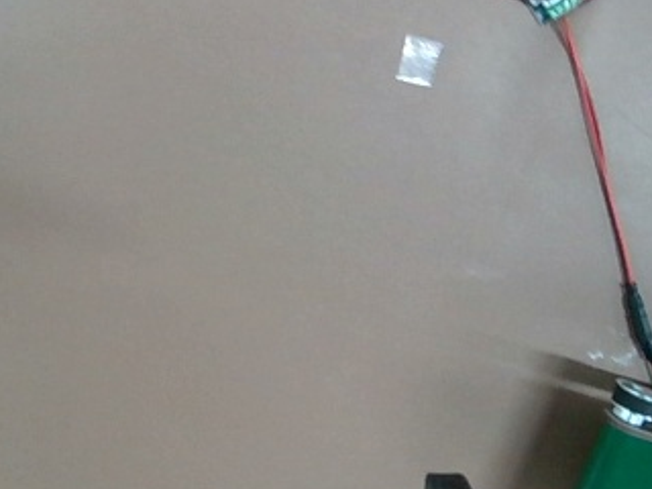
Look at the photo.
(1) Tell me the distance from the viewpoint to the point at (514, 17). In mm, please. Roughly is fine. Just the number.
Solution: 524
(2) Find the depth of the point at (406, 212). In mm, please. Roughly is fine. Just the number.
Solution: 547
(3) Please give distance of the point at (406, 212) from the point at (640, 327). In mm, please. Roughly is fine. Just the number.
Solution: 187
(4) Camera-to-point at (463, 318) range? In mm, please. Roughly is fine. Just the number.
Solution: 570
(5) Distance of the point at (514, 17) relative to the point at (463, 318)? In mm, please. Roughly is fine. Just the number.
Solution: 208
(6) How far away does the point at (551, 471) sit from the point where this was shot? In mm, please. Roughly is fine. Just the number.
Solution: 606
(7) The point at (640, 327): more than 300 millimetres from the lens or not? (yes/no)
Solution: Yes.
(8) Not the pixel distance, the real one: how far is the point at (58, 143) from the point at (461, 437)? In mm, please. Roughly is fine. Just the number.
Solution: 352
